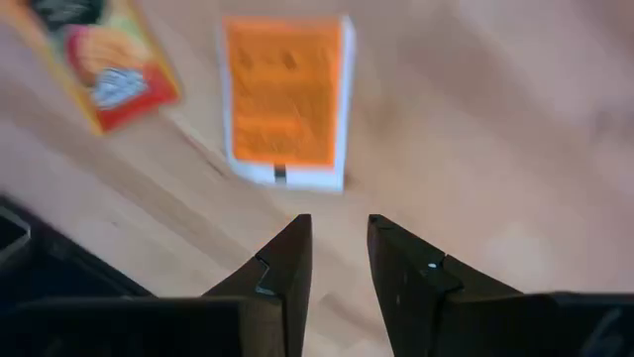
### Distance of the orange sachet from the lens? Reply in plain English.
Depth: 15.9 cm.

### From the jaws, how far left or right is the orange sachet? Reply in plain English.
2.5 cm left, roughly.

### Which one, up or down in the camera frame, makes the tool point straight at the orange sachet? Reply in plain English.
Up, in the image.

